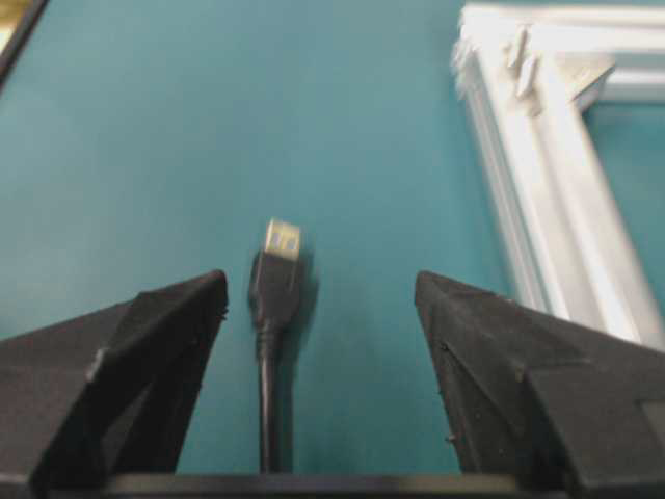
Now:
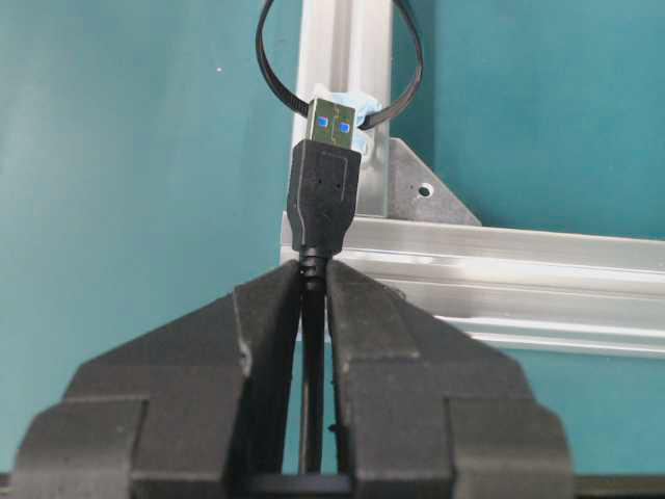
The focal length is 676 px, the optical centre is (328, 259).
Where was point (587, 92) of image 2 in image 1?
out of view
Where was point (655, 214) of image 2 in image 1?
out of view
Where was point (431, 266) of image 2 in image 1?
out of view
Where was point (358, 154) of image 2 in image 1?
moved
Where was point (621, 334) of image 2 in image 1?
out of view
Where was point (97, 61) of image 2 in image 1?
out of view
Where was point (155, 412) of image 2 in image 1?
on the gripper
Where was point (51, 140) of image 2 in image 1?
out of view
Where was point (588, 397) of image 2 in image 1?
out of view
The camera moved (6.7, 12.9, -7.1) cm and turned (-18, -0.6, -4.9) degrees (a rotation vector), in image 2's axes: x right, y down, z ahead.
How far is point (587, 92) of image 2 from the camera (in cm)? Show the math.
In image 1: out of view, so can't triangulate
Estimated depth ≈ 25.2 cm
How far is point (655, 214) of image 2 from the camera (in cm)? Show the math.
In image 1: out of view, so can't triangulate
Estimated depth ≈ 23.7 cm
